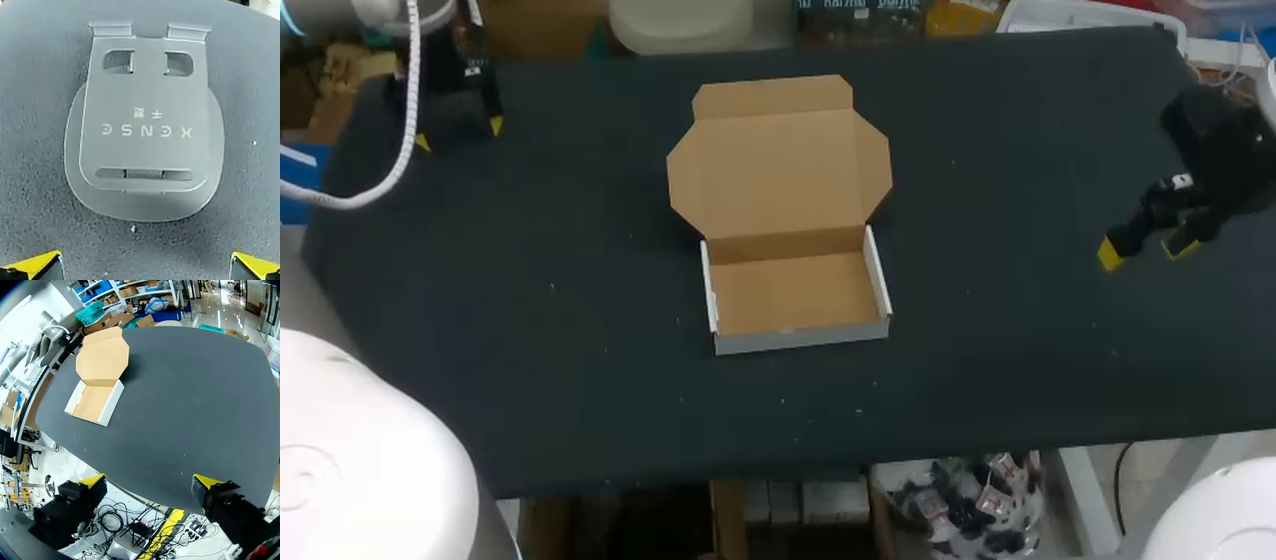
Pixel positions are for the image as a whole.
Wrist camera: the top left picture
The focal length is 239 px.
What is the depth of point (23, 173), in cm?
11.9
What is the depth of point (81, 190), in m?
0.119
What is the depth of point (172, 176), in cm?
10.5
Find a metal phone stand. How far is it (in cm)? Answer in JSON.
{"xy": [145, 138], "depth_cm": 10.4}
